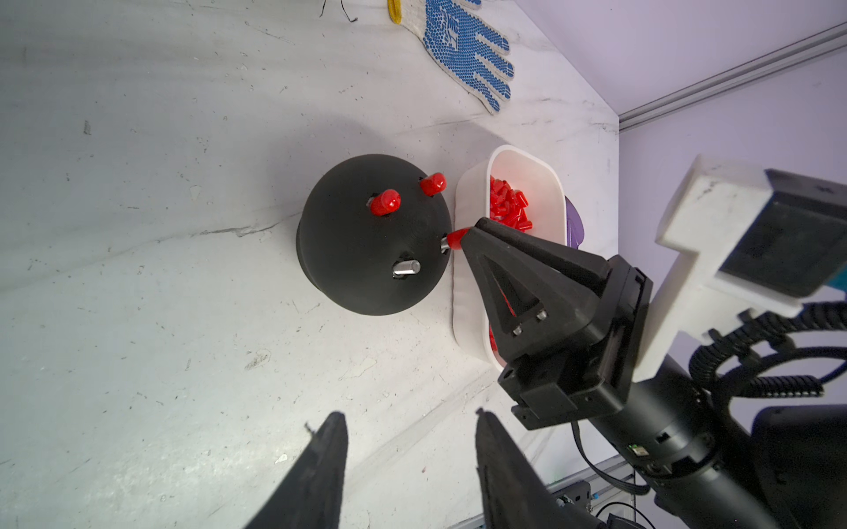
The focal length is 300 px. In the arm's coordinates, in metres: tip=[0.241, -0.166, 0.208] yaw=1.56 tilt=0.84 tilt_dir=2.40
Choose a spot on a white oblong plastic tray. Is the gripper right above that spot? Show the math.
White oblong plastic tray: at (513, 166)
Where the gripper would land: (279, 350)
Gap right in the image ≈ 0.265 m
Gap up in the image ≈ 0.201 m
Image right, in the arm's axes = (cos(yaw), sin(yaw)) = (cos(1.56), sin(1.56)) = (0.011, 1.000)
Image up, in the arm's axes = (-sin(yaw), cos(yaw)) = (-1.000, 0.011)
Move = gap right · image right + gap up · image up = 0.265 · (0.011, 1.000) + 0.201 · (-1.000, 0.011) = (-0.198, 0.267) m
Goal = tip + move = (0.241, -0.166) + (-0.198, 0.267) = (0.043, 0.101) m
Length of the move = √((-0.198)² + 0.267²) = 0.332 m
Lined up (within 0.02 m)? 0.332 ≥ 0.02, so no
